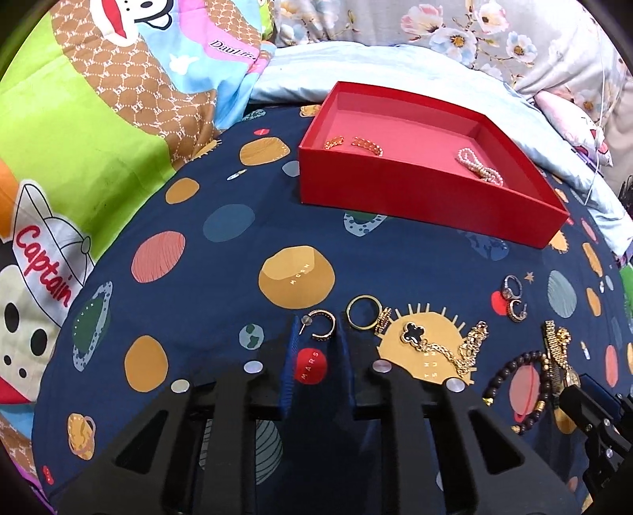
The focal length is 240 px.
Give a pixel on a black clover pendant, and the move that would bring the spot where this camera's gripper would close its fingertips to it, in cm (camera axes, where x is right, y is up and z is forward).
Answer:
(414, 332), offset (5.5, -0.8, -0.5)

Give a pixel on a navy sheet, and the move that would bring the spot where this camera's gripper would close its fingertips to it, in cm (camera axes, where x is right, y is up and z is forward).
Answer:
(222, 273), offset (-6.0, 2.4, 1.6)

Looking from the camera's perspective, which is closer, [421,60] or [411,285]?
[411,285]

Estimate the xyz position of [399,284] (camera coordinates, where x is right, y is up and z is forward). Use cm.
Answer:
(5.1, -1.7, 14.4)

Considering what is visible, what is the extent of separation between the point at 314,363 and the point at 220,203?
14.6cm

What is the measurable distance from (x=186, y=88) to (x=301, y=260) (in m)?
0.346

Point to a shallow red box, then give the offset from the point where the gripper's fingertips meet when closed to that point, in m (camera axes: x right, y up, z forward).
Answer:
[415,194], offset (0.069, 0.078, 0.025)

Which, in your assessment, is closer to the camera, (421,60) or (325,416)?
(325,416)

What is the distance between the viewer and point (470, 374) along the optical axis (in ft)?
0.356

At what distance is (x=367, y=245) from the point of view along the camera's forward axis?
16.1 centimetres

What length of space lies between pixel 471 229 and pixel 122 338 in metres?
0.266

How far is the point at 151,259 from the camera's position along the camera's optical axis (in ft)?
0.501

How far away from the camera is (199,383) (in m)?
0.067

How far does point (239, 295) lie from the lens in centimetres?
13.8

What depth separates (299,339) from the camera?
0.123 meters

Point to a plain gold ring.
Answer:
[363, 312]

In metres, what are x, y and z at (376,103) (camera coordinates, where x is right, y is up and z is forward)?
(0.088, 0.227, 0.300)

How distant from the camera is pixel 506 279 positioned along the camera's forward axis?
14.3 cm

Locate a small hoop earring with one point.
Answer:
(321, 326)

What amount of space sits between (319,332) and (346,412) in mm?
45

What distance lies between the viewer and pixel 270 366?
7.6cm

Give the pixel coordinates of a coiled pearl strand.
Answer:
(481, 166)

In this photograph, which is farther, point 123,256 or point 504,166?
point 504,166
